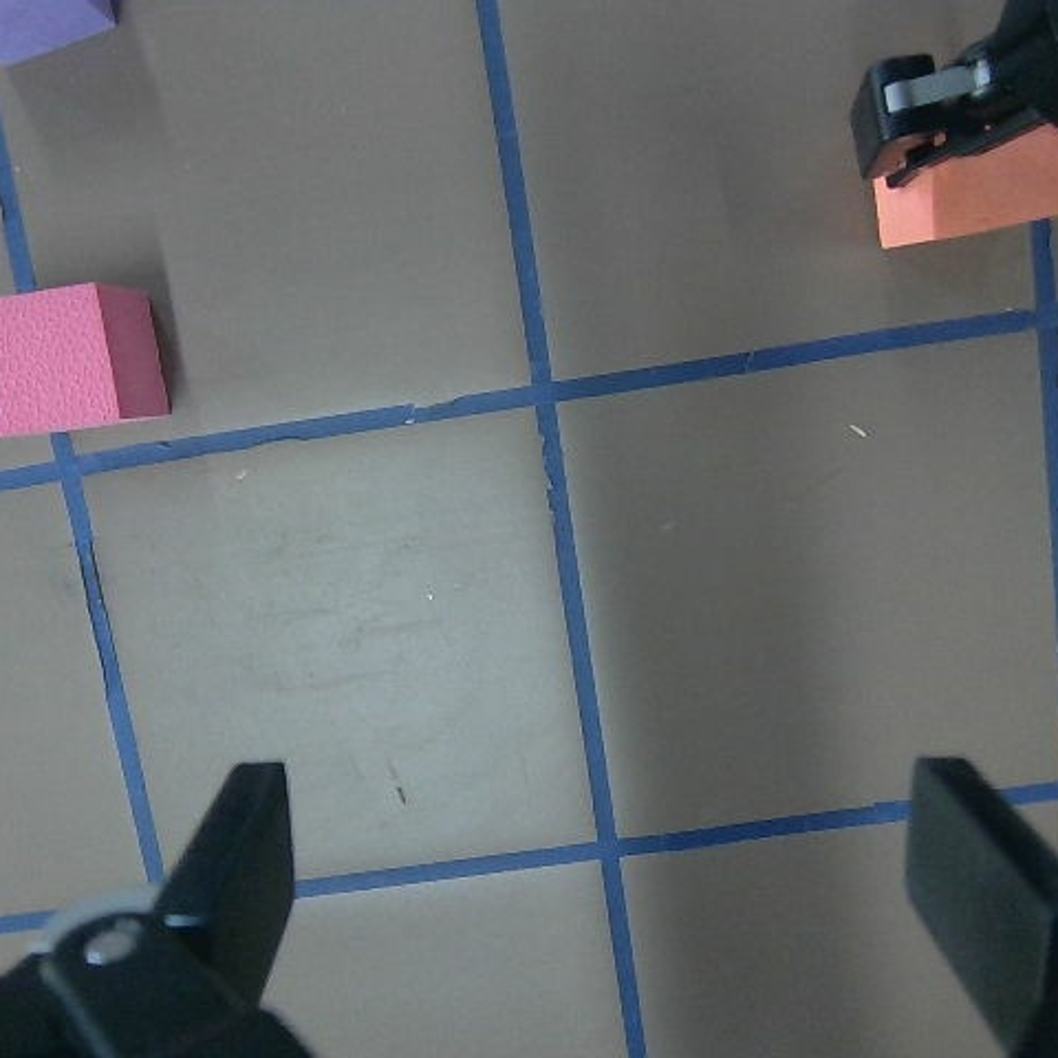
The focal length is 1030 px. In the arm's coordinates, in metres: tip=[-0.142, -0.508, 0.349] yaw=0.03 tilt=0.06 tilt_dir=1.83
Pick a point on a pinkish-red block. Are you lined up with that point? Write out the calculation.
Pinkish-red block: at (69, 353)
Where the gripper would land: (576, 499)
Offset right in the picture ≈ -0.220 m
Offset up in the picture ≈ 0.074 m
Picture right, in the arm's axes = (cos(yaw), sin(yaw)) = (cos(0.03), sin(0.03)) = (1.000, 0.030)
Picture up, in the arm's axes = (-sin(yaw), cos(yaw)) = (-0.030, 1.000)
Move = offset right × picture right + offset up × picture up = -0.220 × (1.000, 0.030) + 0.074 × (-0.030, 1.000) = (-0.222, 0.067) m
Target = tip + move = (-0.142, -0.508) + (-0.222, 0.067) = (-0.364, -0.441) m
Length of the move = √((-0.222)² + 0.067²) = 0.232 m
Lined up (within 0.02 m)? 0.232 ≥ 0.02, so no
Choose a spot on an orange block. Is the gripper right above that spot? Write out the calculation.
Orange block: at (1023, 181)
Where the gripper would land: (576, 499)
Offset right in the picture ≈ 0.184 m
Offset up in the picture ≈ 0.136 m
Picture right, in the arm's axes = (cos(yaw), sin(yaw)) = (cos(0.03), sin(0.03)) = (1.000, 0.030)
Picture up, in the arm's axes = (-sin(yaw), cos(yaw)) = (-0.030, 1.000)
Move = offset right × picture right + offset up × picture up = 0.184 × (1.000, 0.030) + 0.136 × (-0.030, 1.000) = (0.180, 0.142) m
Target = tip + move = (-0.142, -0.508) + (0.180, 0.142) = (0.038, -0.366) m
Length of the move = √(0.180² + 0.142²) = 0.229 m
Lined up (within 0.02 m)? 0.229 ≥ 0.02, so no
